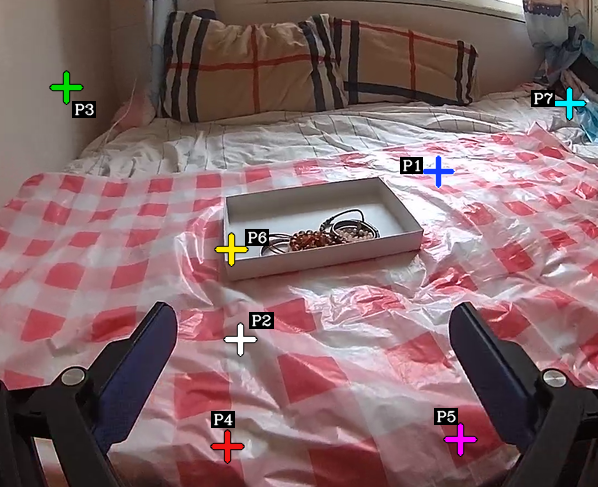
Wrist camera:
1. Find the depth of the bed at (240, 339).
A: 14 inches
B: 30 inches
A
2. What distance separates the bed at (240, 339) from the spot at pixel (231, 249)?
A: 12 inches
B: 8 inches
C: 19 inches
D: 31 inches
B
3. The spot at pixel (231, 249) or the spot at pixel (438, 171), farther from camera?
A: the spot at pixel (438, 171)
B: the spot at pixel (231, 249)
A
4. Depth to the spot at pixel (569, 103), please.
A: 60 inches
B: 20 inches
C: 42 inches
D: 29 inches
C
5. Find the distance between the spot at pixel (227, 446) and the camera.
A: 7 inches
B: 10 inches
B
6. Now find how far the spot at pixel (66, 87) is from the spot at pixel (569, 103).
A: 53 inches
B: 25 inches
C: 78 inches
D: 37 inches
C
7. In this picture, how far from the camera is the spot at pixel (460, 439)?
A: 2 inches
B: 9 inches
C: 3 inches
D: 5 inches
B
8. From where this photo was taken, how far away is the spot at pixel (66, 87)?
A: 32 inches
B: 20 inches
A
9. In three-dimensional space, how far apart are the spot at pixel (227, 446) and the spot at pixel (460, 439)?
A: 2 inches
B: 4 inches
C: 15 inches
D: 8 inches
D
